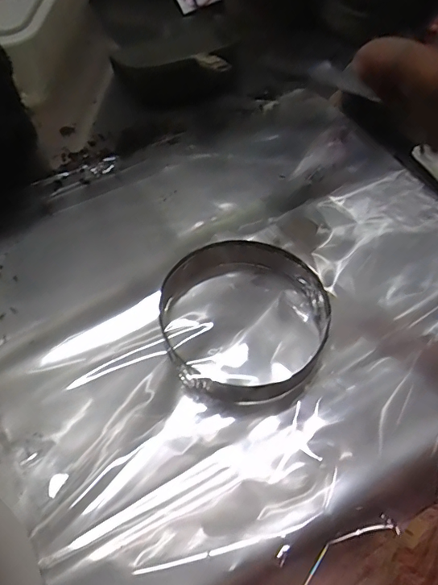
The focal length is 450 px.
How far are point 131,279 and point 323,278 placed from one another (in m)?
0.260

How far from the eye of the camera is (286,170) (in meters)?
0.662

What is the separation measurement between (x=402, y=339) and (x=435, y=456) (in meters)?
0.152

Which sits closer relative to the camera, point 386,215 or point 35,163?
point 386,215

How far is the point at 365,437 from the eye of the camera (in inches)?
18.38

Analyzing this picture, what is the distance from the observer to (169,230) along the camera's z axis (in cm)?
63.9

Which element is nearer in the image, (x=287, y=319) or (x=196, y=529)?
(x=196, y=529)

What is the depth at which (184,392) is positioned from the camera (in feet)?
1.682

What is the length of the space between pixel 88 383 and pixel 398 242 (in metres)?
0.432

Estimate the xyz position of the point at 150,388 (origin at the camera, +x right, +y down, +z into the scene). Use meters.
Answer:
(-0.079, 0.111, 0.518)

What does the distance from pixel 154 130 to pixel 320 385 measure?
47.9 centimetres

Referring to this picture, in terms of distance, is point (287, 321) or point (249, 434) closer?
point (249, 434)

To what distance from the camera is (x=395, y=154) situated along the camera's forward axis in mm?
649

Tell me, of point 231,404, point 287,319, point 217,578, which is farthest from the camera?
point 287,319

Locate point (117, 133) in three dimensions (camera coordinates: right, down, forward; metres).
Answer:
(-0.165, -0.257, 0.728)

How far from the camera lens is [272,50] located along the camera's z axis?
2.692 feet

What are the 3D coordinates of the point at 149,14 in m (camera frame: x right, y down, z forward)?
(-0.151, -0.601, 0.976)

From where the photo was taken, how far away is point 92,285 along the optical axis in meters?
0.613

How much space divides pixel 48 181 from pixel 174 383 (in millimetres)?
374

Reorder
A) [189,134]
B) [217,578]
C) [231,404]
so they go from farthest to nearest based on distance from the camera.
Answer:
[189,134] → [231,404] → [217,578]

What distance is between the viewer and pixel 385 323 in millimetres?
585

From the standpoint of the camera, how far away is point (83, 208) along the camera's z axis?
64.0 centimetres

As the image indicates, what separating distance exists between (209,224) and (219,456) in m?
0.311
